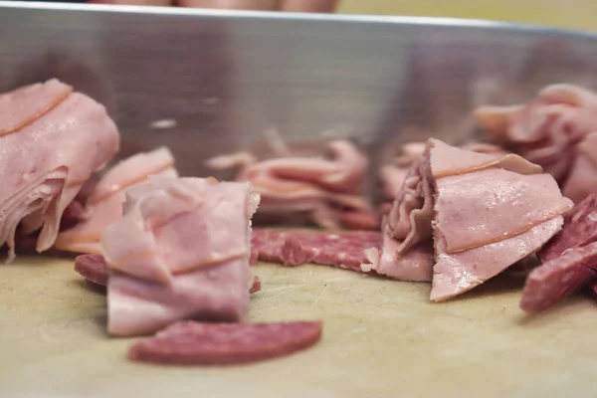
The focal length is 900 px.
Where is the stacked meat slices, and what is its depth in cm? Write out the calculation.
Pixel: (467, 219)
Edges: (371, 255), (556, 185)
Apparent span = √((556 − 371)² + (255 − 185)²) = 198 px
True span ≈ 6.3 cm
Distance from the camera = focal length × true span ÷ apparent span = 900 × 6.3 ÷ 198 = 28.6 cm
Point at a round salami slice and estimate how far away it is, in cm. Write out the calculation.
Pixel: (226, 341)
Edges: (128, 349), (319, 335)
Apparent span = √((319 − 128)² + (349 − 335)²) = 192 px
True span ≈ 5.0 cm
Distance from the camera = focal length × true span ÷ apparent span = 900 × 5.0 ÷ 192 = 23.4 cm
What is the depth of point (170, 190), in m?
0.257
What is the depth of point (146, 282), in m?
0.251
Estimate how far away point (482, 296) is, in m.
0.287
